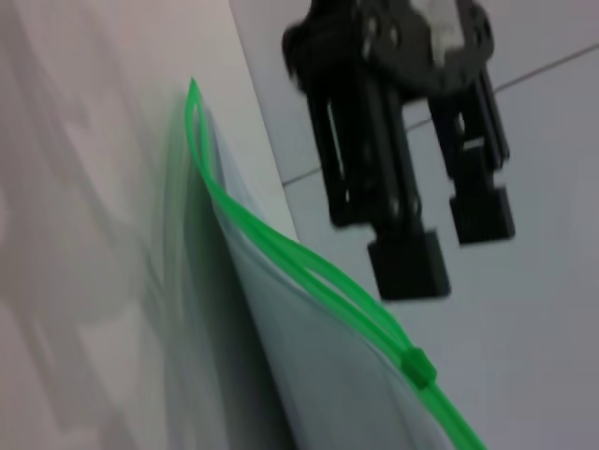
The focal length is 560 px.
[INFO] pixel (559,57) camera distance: 0.462m
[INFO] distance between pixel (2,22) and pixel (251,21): 0.349m
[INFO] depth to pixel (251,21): 0.590m
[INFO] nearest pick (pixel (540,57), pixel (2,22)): Pixel (2,22)
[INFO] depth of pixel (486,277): 0.475m
